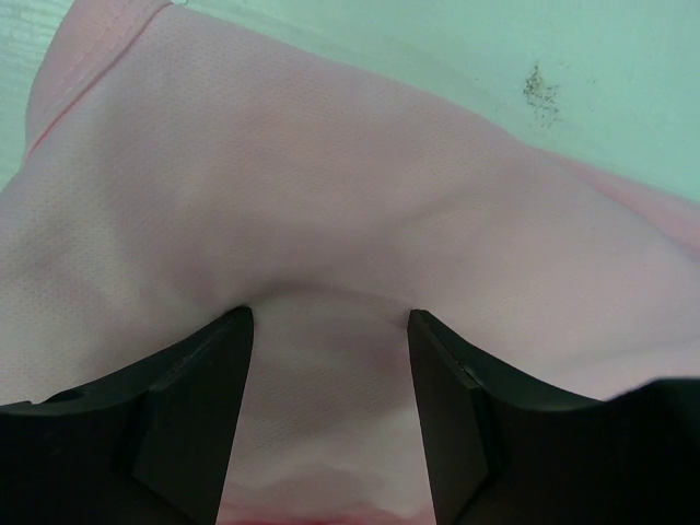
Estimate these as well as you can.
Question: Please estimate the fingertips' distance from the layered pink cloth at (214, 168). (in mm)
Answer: 62 millimetres.

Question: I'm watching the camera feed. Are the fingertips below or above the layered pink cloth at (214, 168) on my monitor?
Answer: Below.

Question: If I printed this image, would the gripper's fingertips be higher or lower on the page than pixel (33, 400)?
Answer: Higher.

